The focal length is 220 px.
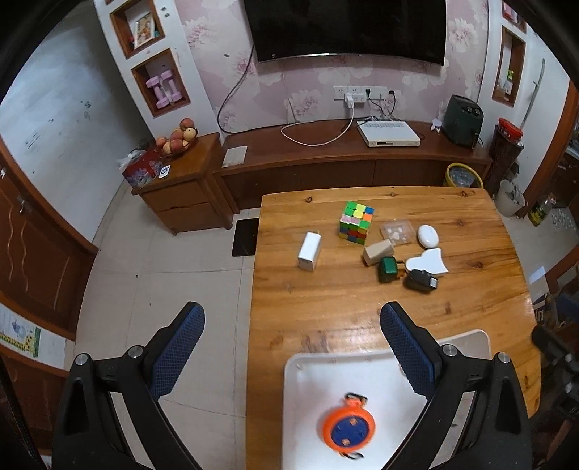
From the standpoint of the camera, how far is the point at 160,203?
111.5cm

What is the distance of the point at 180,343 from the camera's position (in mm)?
81

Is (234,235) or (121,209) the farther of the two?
(121,209)

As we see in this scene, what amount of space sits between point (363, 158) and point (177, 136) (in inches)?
39.07

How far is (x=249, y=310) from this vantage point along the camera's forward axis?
41.50 inches

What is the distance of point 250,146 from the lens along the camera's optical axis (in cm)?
118.6

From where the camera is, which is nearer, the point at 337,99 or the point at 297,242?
the point at 297,242

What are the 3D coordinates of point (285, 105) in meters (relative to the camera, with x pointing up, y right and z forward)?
(0.821, -0.027, 1.157)

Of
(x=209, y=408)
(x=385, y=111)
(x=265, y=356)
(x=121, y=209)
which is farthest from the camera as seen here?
(x=121, y=209)

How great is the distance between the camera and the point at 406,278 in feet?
1.17

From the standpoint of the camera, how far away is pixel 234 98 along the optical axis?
1094 mm

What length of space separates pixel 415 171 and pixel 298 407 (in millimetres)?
1257

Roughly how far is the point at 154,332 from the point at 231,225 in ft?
2.69

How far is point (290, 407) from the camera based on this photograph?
0.794 feet

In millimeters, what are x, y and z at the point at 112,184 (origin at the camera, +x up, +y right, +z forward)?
(589, -1828, 1696)

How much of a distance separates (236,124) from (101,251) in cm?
161.7

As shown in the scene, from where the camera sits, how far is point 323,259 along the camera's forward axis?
0.42 meters
